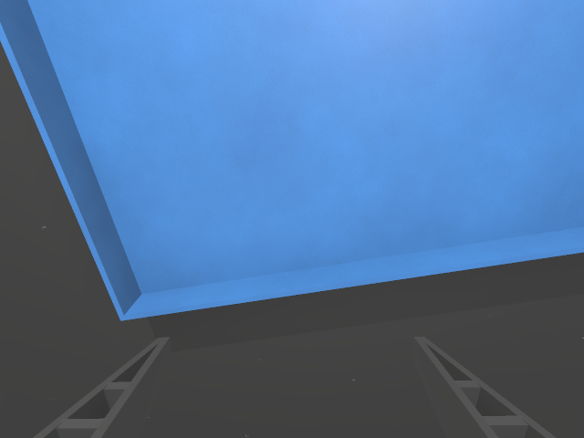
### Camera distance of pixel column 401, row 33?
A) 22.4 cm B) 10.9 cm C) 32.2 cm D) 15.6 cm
D

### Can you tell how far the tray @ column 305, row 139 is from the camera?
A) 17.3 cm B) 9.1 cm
A

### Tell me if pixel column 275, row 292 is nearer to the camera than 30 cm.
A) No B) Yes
B

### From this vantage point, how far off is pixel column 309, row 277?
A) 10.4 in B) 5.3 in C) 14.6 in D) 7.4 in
D

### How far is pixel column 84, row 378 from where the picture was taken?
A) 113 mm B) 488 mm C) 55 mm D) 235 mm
D

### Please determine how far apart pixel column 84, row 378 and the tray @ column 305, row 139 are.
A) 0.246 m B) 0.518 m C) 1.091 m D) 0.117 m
A

